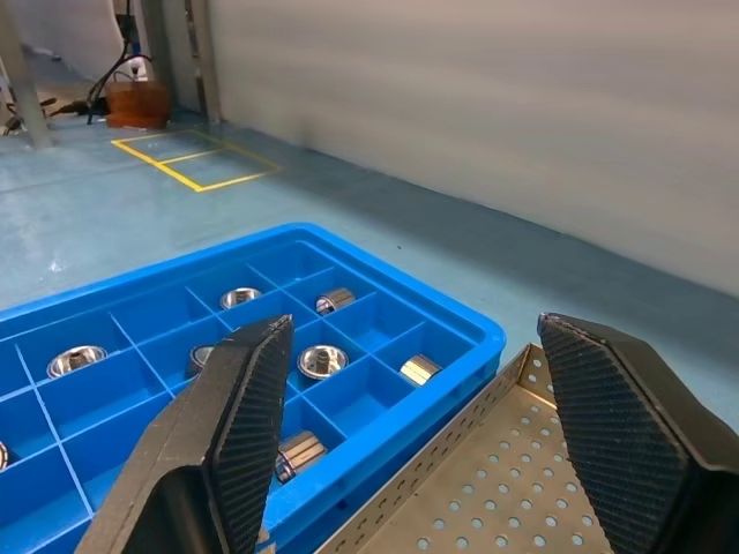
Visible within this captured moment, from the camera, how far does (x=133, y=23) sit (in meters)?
1.082

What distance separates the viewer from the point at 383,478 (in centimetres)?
25.0

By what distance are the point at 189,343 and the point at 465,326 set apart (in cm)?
20.0

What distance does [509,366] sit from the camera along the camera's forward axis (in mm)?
312

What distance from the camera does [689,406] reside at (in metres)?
0.066

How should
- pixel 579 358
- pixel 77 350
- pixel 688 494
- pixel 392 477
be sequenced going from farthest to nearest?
pixel 77 350, pixel 392 477, pixel 579 358, pixel 688 494

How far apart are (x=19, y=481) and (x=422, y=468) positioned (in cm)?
21.0

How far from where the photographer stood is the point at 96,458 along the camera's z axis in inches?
9.95

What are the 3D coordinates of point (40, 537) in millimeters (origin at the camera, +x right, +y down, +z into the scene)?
(-167, 135, 229)

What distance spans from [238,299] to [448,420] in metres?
0.199

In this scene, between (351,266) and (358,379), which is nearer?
(358,379)

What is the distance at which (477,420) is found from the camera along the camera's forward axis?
0.307 meters

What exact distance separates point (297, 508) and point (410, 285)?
0.648 ft

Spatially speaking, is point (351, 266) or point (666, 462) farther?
point (351, 266)

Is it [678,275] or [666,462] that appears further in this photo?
[678,275]

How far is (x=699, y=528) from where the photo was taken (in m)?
0.060

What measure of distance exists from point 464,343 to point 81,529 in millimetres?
239

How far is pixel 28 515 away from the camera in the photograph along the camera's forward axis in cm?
23.6

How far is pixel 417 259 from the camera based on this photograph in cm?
55.1

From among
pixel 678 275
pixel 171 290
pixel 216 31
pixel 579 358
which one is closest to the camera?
pixel 579 358

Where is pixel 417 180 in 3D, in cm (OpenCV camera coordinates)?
(8.9, -16.2, 79.5)

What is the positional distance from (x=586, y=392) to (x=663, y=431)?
0.020m

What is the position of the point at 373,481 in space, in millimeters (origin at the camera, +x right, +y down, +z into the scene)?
(4, 113, 244)
